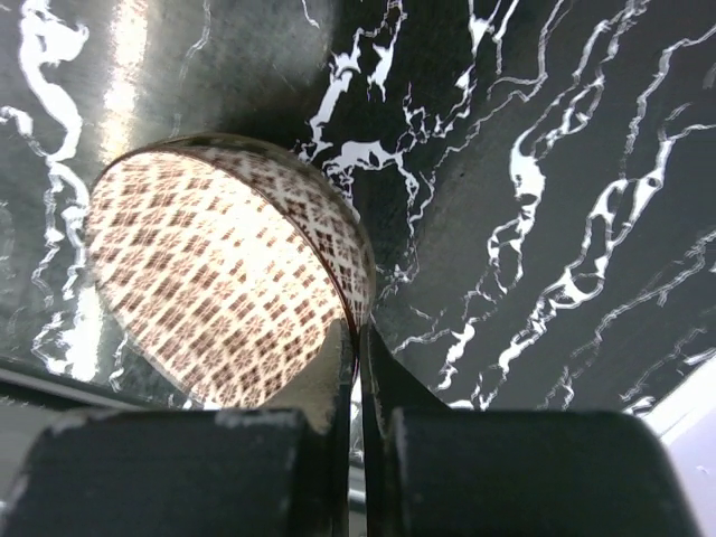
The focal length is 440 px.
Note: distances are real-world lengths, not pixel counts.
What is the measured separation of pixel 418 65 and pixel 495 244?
0.099m

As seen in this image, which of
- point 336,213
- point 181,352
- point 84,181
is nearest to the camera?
point 336,213

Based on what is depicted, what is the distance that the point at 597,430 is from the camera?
33 mm

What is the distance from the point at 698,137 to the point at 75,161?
0.299 meters

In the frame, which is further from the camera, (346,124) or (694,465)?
(694,465)

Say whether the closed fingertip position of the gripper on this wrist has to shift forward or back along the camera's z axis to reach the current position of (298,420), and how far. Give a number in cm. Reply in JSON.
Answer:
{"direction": "back", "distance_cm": 11.1}

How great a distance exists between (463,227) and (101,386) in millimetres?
253

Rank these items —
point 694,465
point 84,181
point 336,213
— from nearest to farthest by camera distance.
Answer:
point 336,213 < point 84,181 < point 694,465

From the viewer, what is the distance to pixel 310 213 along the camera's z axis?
0.132m

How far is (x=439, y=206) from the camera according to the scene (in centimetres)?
22.3

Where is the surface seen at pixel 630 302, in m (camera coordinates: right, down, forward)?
(0.157, 0.017, 0.254)

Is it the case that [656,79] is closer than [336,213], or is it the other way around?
[336,213]

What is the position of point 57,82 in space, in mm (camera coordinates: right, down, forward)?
(-135, -85, 192)

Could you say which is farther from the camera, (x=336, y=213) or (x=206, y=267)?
(x=206, y=267)

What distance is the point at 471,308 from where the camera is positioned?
0.838 feet

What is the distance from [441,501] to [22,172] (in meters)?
0.260

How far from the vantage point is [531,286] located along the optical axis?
0.248 meters

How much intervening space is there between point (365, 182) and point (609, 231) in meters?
0.132

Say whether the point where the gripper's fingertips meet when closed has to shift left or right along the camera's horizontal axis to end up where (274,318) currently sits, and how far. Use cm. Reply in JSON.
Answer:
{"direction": "left", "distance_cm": 3.7}

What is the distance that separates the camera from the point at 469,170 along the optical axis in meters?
0.214

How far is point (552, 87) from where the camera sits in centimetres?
19.5

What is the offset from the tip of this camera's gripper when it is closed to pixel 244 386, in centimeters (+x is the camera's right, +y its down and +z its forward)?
(-4.8, 2.9, 3.7)

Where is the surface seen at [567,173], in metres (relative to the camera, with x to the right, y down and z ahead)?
(0.101, -0.049, 0.215)

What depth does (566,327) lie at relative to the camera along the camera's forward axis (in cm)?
26.3

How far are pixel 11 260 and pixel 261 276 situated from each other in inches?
6.04

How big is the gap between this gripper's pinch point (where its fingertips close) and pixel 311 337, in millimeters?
42

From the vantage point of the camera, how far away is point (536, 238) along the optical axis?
0.764ft
